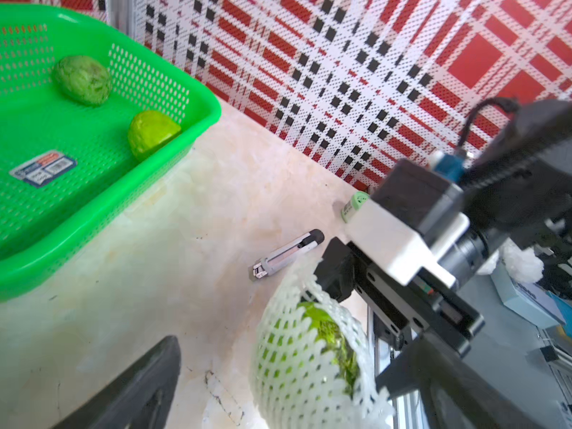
<question>Work out how far the custard apple located at (325, 327) is from the camera's viewpoint. [mm] Digits only.</question>
<answer>135</answer>
<question>I need to know: is the spot at pixel (172, 230) nearer the camera than the spot at pixel (301, 255) is? (Y/N)</question>
<answer>Y</answer>
<question>Say whether the spot at pixel (394, 60) sits closer to the lens than the spot at pixel (457, 336) does. (Y/N)</question>
<answer>N</answer>
<question>What's the depth of the spot at pixel (271, 169) in this frame (mm)? Digits only.</question>
<answer>516</answer>
<question>For this image, determine the depth of the spot at pixel (135, 289). [mm] Digits only.</question>
<answer>275</answer>
<question>Along the viewing direction, how far away is the spot at pixel (310, 300) (mm)? Digits only.</question>
<answer>150</answer>
